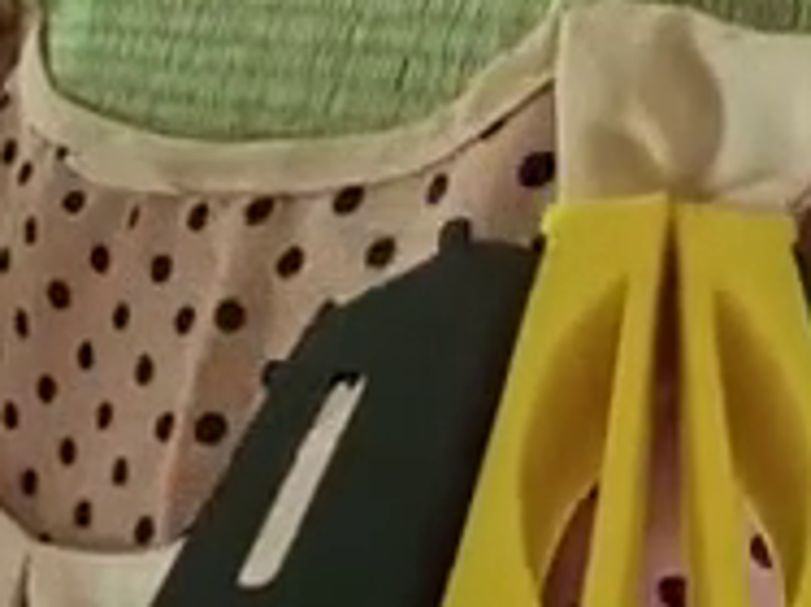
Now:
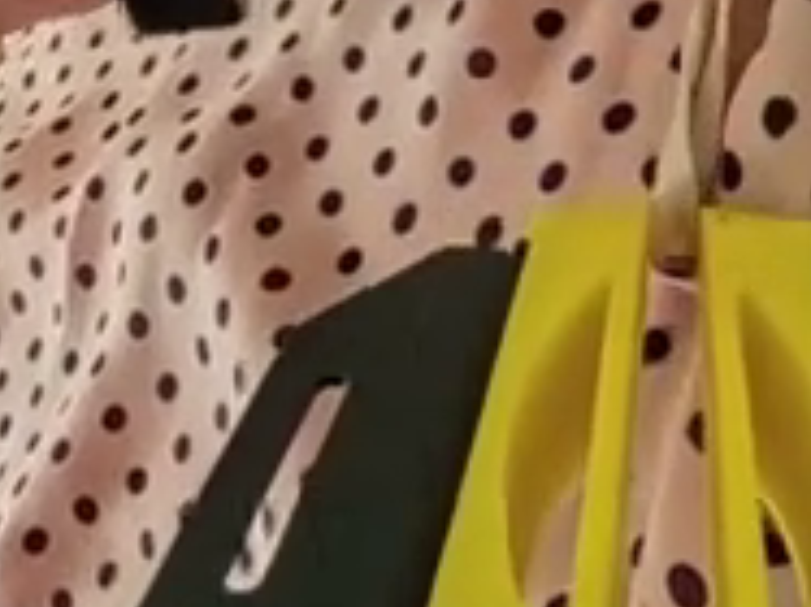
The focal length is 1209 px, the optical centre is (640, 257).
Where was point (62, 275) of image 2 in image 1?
out of view
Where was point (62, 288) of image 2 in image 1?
out of view
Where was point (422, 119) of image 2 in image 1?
out of view
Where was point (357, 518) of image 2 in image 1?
on the gripper
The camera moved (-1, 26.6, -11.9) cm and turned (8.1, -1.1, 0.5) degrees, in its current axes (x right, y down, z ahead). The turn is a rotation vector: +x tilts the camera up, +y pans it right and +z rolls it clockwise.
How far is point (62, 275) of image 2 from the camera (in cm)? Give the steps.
Match in image 1: out of view, so can't triangulate
Depth by eye ≈ 32.3 cm
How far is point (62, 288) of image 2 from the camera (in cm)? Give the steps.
Match in image 1: out of view, so can't triangulate
Depth by eye ≈ 32.3 cm
